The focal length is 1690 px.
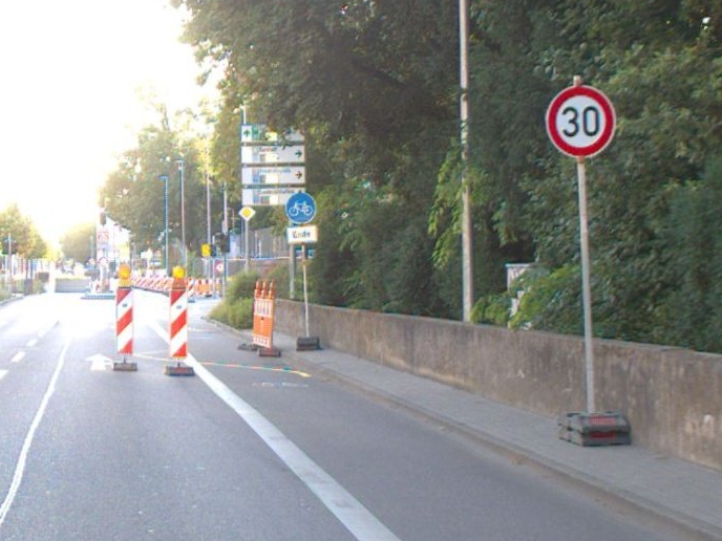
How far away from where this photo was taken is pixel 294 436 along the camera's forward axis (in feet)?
52.2

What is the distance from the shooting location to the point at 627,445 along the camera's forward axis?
14.6 m

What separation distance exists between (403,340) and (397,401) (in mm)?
5256

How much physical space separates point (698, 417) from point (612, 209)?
4.56 metres

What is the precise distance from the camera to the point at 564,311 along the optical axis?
1857cm

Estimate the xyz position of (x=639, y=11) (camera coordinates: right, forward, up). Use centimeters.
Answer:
(284, 1808, 256)

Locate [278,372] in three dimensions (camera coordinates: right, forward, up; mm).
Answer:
(-1300, 26988, -1556)

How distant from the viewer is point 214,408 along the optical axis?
761 inches

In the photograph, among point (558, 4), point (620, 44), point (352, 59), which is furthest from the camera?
point (352, 59)

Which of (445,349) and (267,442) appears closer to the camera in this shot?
(267,442)

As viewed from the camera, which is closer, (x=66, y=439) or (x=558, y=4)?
(x=66, y=439)

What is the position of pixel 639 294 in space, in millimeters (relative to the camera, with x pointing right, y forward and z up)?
(2799, 17778, -231)

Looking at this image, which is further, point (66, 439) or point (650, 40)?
point (650, 40)

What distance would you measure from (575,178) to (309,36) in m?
11.4

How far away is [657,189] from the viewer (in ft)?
55.5

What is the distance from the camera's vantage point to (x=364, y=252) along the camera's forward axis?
121 feet

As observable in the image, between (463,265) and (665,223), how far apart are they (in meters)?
12.6

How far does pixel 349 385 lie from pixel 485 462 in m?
10.2

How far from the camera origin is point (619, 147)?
17.2 m

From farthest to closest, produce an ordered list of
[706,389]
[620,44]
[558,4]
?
[558,4]
[620,44]
[706,389]

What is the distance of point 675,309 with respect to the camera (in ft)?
52.6

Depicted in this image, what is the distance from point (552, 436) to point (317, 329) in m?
20.6

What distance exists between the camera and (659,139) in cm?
1659
